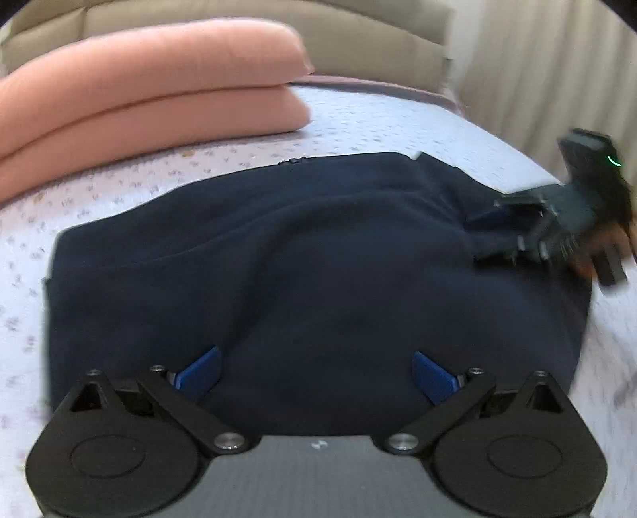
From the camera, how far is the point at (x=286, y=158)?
Approx. 371 millimetres
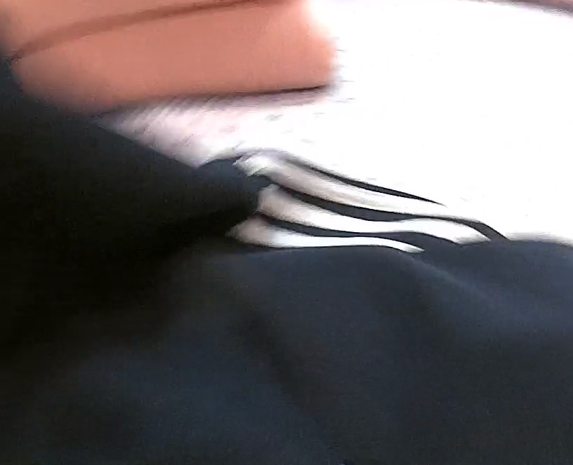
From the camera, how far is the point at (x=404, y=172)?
Approx. 376 millimetres
